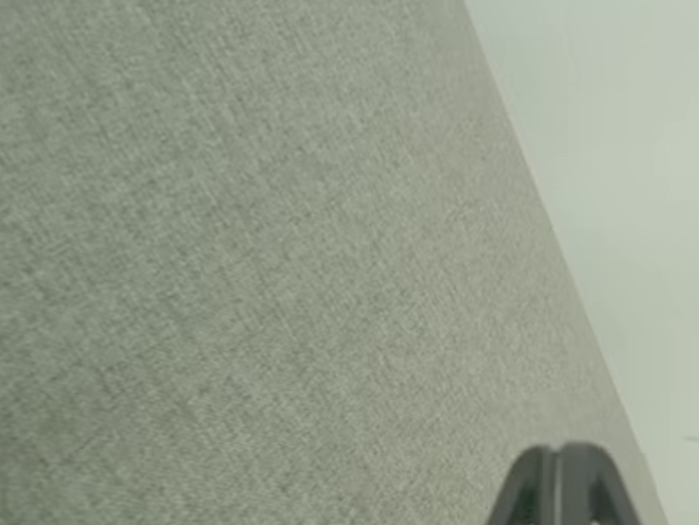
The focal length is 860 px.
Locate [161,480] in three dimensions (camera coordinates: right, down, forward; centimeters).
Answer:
(-3.9, 4.5, 18.6)

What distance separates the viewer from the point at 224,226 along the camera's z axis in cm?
23.1

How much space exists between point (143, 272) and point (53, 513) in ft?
0.190

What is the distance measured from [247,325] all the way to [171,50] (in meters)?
0.071

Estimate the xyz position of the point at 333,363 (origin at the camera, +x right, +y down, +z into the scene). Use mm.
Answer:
(-4, 28, 246)

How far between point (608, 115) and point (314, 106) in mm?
345

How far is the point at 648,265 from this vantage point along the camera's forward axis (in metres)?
0.593

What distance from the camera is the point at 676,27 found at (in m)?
0.545

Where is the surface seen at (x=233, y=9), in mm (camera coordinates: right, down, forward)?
(-30, -68, 267)

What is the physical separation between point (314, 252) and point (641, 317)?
1.358 feet

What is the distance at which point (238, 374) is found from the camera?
215mm

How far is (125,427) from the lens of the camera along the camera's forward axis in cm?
18.4

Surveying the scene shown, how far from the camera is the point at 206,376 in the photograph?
0.677 feet

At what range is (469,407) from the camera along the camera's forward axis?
0.974ft

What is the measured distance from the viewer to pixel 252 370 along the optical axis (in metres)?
0.219

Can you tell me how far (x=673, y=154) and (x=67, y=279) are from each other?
0.471 metres

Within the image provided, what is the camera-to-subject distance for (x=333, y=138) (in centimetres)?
29.0
